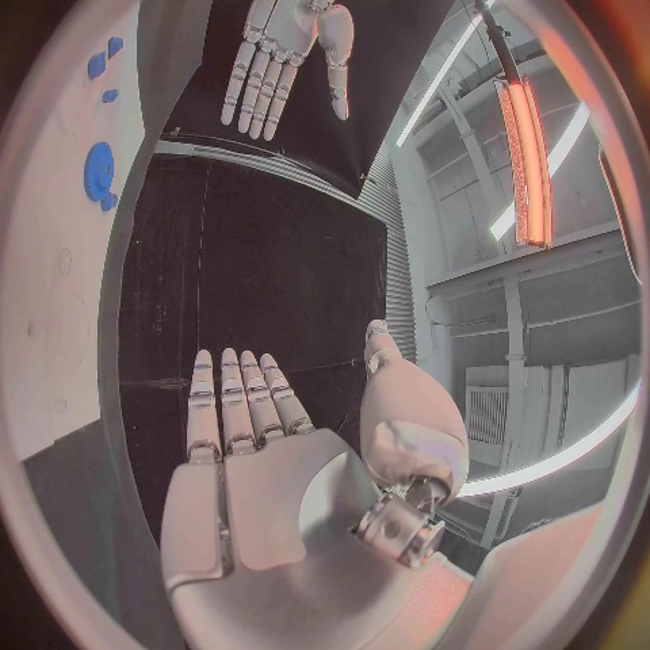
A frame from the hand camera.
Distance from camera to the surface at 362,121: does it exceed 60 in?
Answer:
No.
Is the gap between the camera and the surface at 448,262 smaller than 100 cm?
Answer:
No.
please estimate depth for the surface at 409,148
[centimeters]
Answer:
186.5
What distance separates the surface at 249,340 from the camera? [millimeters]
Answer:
807
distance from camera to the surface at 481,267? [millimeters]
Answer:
1391
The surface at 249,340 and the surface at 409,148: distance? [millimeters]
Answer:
2715
